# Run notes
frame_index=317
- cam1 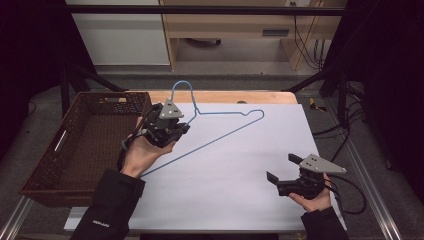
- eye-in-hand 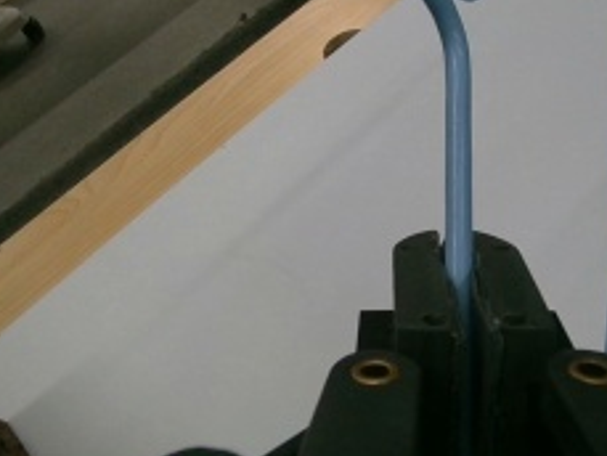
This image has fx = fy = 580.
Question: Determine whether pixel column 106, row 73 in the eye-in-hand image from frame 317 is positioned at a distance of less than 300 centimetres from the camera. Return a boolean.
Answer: True

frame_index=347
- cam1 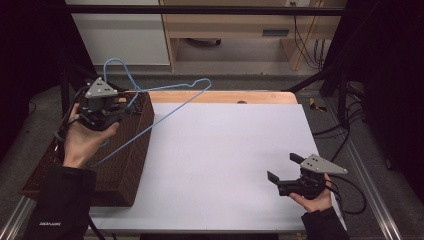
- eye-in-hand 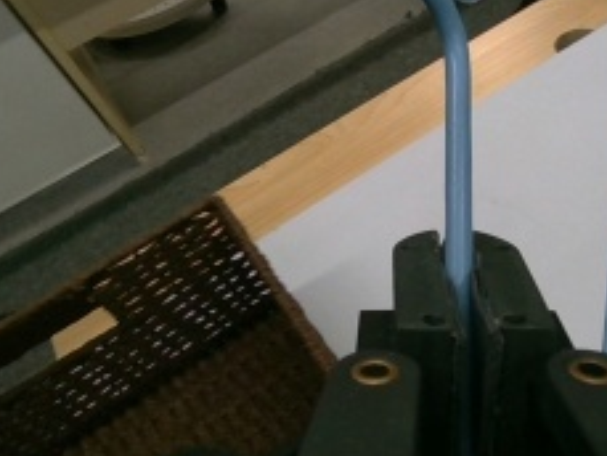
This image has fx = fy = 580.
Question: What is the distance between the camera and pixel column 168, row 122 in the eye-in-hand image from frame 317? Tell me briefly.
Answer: 51.5 centimetres or so.

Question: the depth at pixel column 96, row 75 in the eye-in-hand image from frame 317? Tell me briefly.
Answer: Maybe 157.7 centimetres.

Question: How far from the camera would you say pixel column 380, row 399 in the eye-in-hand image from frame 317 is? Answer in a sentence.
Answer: I'd estimate 6.4 centimetres.

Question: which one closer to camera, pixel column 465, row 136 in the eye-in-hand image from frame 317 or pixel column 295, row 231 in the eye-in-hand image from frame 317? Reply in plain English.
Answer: Looks like pixel column 465, row 136 in the eye-in-hand image from frame 317.

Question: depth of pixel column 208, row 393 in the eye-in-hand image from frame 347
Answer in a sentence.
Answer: The depth is 40.5 centimetres.

